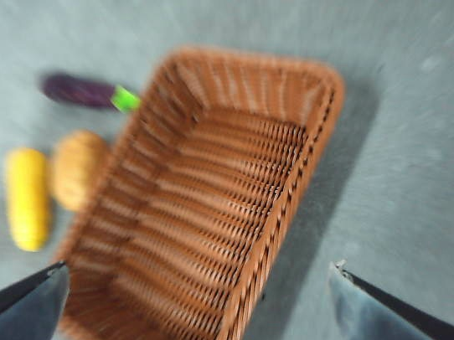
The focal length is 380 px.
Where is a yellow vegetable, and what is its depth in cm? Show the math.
Position in the image: (26, 167)
Endpoints: (24, 149), (31, 250)
Size in pixels = sqrt((31 - 24)**2 + (250 - 149)**2) = 101 px
Real size ~ 12.8 cm
Depth = focal length * real size / size in pixels = 380 * 12.8 / 101 = 48.2 cm
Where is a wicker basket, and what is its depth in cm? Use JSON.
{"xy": [169, 250], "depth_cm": 37.6}
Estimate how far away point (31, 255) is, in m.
0.453
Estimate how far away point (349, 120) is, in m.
0.352
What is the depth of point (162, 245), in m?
0.381
